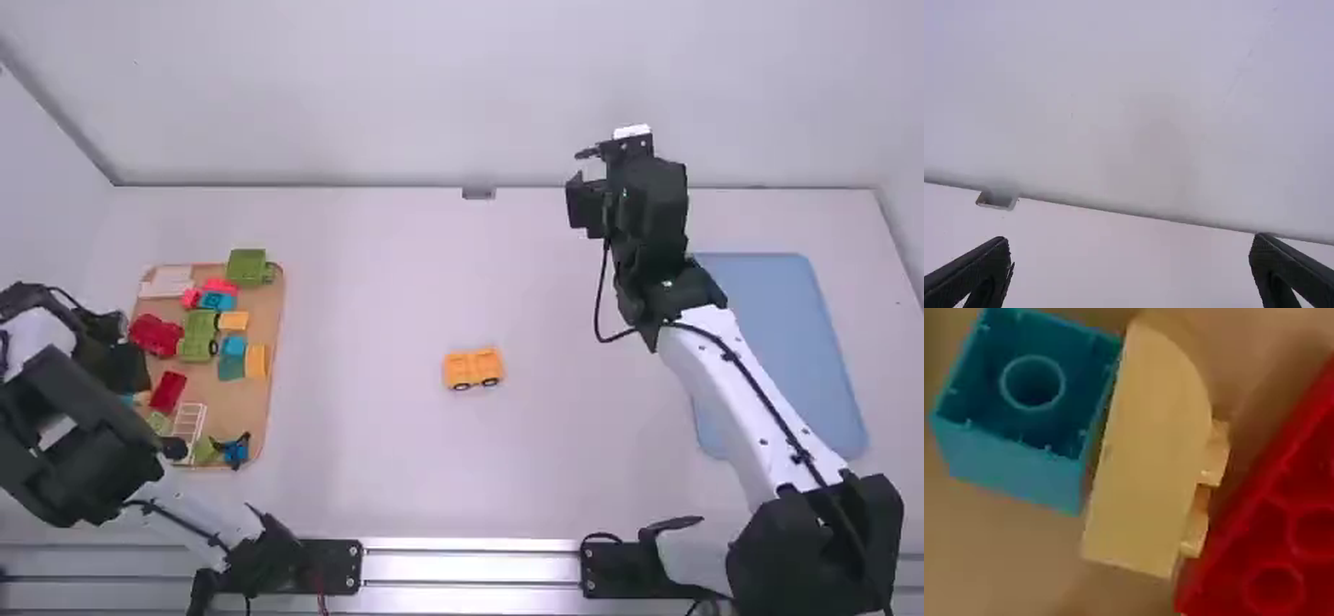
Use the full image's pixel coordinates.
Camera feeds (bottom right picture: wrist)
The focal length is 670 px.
estimated depth of the teal block at (1006, 465): 5in
the cream block at (1144, 460) breadth: 1in
the cream block at (1144, 460) longest dimension: 2in
depth to the cream block at (1144, 460): 5in
